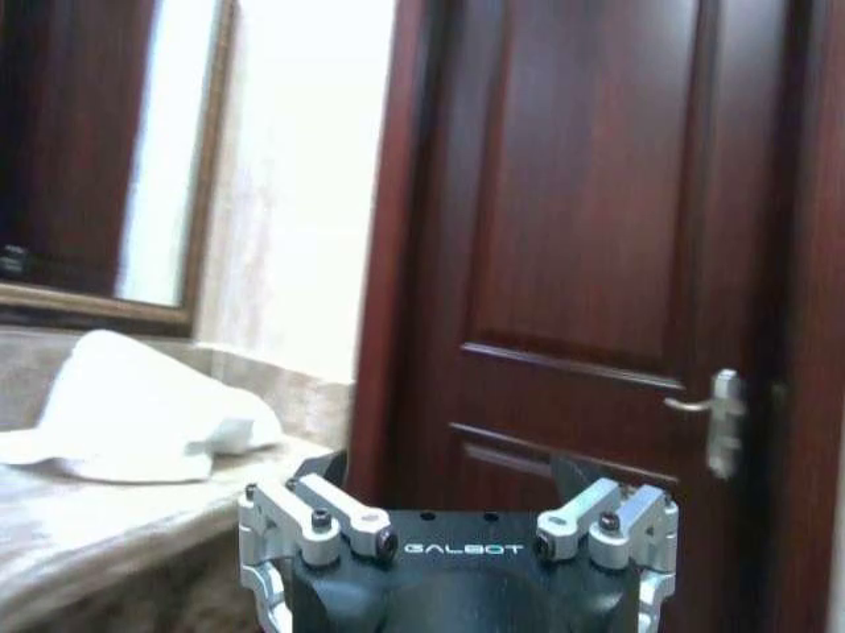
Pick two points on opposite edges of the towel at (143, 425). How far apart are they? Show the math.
Real size ≈ 19.9 cm
Edges: (132, 483), (158, 351)
Size in pixels = √((158 − 132)² + (483 − 351)²) = 135 px
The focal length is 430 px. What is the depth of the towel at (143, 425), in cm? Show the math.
Depth = focal length × real size ÷ size in pixels = 430 × 19.9 ÷ 135 = 63.4 cm
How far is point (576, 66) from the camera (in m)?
0.93
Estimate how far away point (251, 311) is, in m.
1.03
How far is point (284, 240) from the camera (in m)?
1.02
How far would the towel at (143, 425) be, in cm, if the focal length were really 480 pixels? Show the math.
Depth = focal length × real size ÷ size in pixels = 480 × 19.9 ÷ 135 = 70.8 cm
